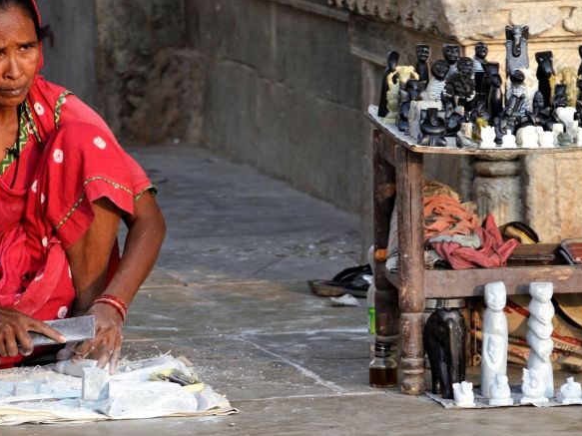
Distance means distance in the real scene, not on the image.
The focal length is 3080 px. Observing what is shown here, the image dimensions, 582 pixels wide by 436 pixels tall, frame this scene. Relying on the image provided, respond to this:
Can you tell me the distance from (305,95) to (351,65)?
1.30 m

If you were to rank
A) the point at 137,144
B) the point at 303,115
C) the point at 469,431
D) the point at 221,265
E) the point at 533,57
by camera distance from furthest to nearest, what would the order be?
the point at 137,144
the point at 303,115
the point at 221,265
the point at 533,57
the point at 469,431

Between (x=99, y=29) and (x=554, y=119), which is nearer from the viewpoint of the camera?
(x=554, y=119)

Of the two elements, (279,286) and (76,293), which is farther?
(279,286)

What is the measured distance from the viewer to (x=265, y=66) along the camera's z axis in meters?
17.8

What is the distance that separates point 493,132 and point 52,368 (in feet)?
5.15

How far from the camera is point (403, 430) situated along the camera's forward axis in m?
8.08

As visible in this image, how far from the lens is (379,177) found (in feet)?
31.5

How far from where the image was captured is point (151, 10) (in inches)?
779

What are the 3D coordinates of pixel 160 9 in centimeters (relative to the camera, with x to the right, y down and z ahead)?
(-84, -134, 1985)

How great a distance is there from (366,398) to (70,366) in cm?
89

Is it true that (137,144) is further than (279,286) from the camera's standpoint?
Yes

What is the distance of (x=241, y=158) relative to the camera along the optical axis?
1883cm

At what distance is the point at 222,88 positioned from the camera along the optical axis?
19.3 metres

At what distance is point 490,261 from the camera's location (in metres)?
8.98

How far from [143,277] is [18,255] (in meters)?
0.38

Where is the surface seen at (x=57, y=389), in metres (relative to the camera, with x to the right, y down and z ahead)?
(-0.66, 0.49, 8.72)

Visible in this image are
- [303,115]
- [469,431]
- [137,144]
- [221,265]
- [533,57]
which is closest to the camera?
[469,431]

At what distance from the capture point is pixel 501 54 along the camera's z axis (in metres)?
11.0

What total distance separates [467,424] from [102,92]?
38.6ft

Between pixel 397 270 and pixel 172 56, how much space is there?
1103cm

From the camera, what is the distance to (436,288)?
8.82 meters

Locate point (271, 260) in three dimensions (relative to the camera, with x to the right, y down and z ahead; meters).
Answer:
(-0.09, 0.19, 13.48)
